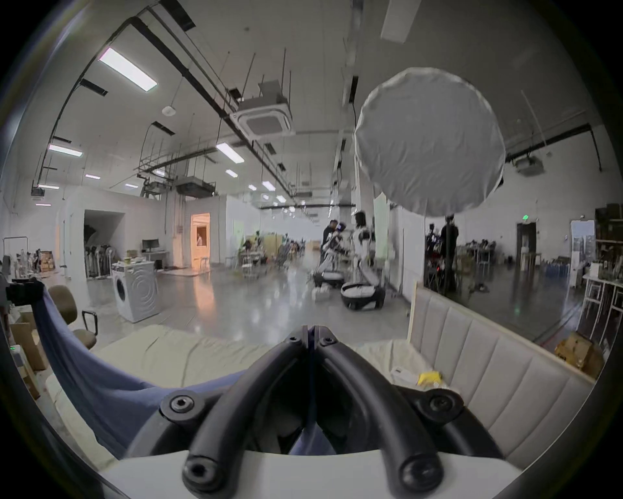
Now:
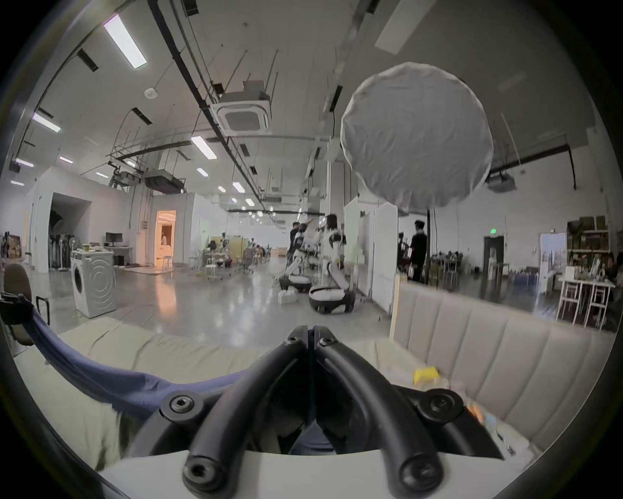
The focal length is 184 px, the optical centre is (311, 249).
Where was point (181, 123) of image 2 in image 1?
[204, 131]
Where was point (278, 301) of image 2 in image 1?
[313, 298]
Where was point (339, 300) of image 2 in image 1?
[369, 296]
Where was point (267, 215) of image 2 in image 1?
[299, 210]
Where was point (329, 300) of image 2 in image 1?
[359, 297]
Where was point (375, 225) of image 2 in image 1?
[404, 219]
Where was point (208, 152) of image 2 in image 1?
[235, 156]
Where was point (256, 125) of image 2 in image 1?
[278, 127]
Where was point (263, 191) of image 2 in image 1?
[293, 186]
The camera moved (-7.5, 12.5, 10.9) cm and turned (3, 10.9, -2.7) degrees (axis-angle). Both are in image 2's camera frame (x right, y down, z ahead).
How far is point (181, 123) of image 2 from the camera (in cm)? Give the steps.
Same point in image 1: (204, 131)
Lens distortion: too large to triangulate
Depth ≈ 425.5 cm
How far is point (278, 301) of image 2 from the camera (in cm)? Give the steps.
Same point in image 1: (313, 298)
Lens distortion: small
Corrected for the turn = (313, 298) rotated by (-3, -10.9, 2.7) degrees = (275, 309)
Disparity in y = 309 - 301 = 8 px, too small to triangulate
Depth ≈ 323.9 cm
